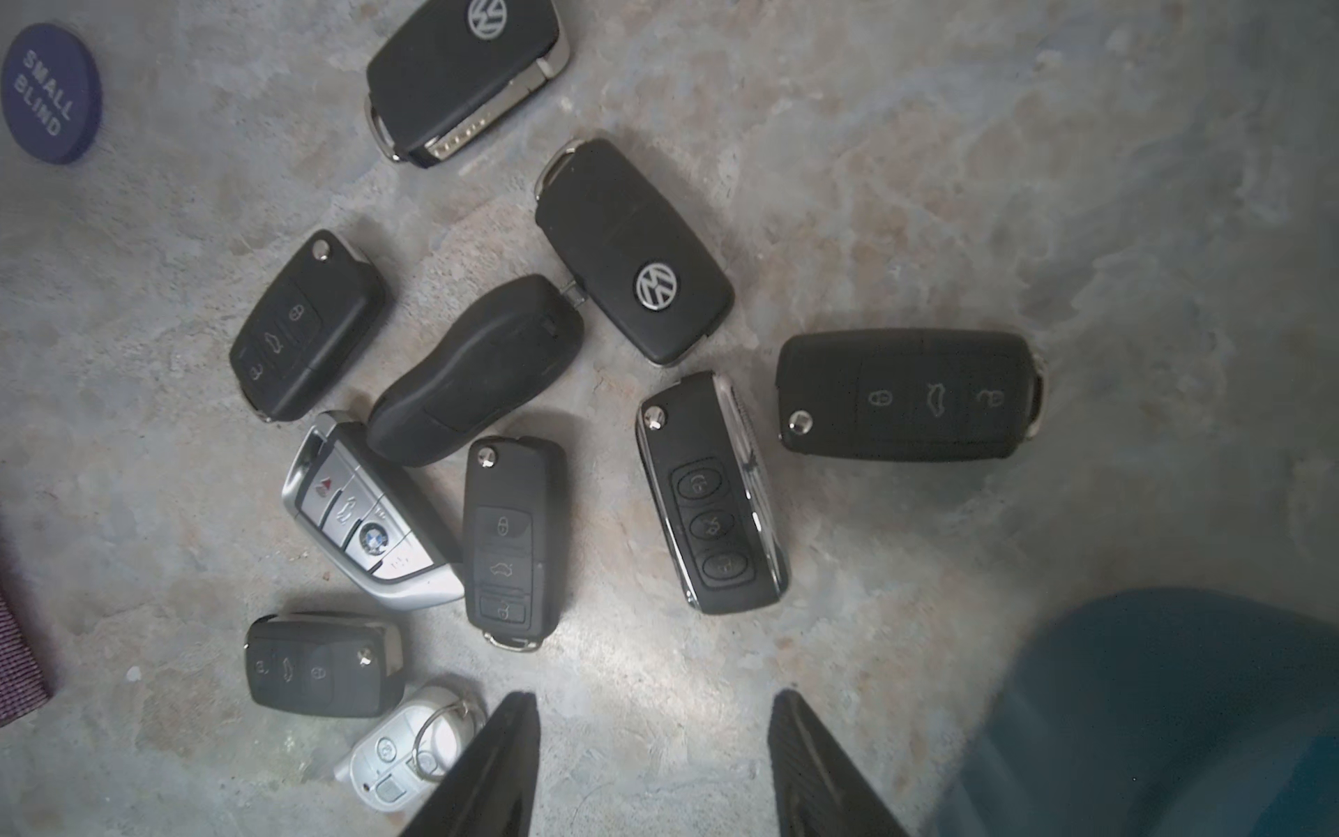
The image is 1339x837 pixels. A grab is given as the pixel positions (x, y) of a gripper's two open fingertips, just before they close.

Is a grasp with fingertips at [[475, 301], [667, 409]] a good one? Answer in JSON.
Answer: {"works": false, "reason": "blocked"}

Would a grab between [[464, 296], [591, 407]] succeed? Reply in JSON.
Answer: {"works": true}

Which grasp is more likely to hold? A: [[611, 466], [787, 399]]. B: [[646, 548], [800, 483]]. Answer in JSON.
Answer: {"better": "B", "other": "blocked"}

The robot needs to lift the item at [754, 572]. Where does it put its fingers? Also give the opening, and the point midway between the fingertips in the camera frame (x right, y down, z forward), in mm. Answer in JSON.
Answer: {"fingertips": [[635, 519], [803, 488]], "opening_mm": 56, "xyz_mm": [22, 19, 155]}

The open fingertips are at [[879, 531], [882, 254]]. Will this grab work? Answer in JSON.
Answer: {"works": true}

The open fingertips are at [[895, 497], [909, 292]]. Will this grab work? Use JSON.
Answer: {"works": true}

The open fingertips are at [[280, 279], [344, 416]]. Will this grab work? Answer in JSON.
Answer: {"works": false, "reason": "blocked"}

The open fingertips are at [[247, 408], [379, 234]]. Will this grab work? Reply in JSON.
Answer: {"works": true}

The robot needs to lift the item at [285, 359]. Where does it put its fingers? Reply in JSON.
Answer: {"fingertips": [[264, 428], [391, 252]]}

